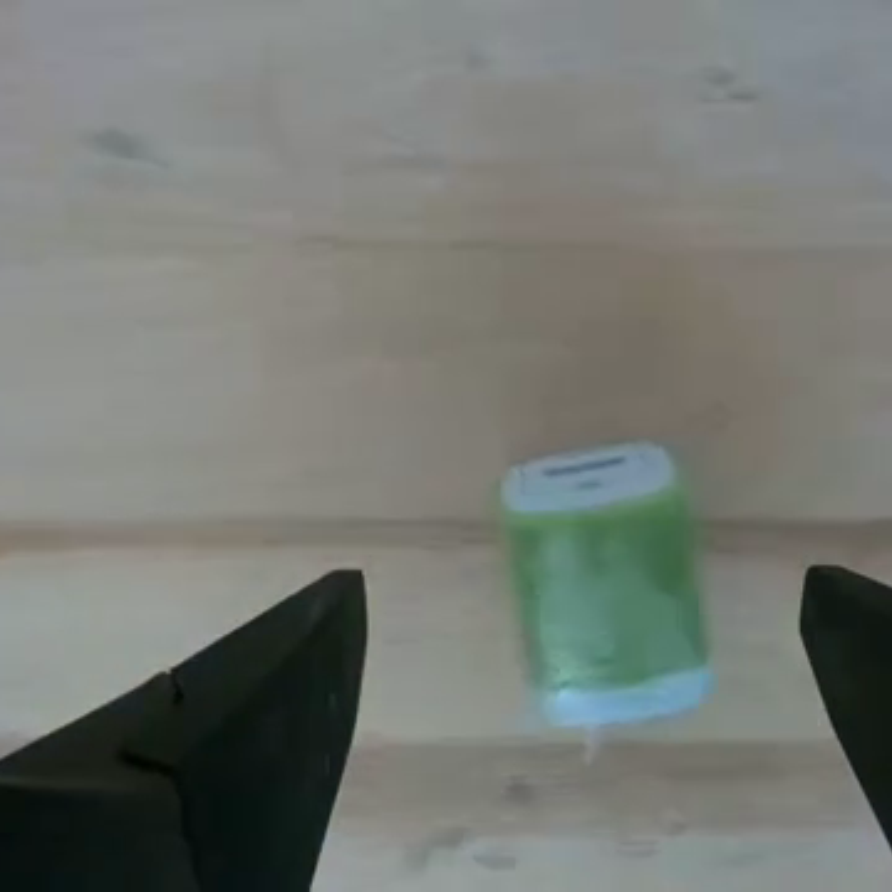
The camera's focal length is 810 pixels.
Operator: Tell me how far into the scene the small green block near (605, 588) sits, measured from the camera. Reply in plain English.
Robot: The picture puts the small green block near (605, 588) at a depth of 12.9 cm.
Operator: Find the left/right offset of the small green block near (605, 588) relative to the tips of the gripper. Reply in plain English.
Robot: To line the gripper up with the small green block near (605, 588), it needs to move 0.6 cm right.
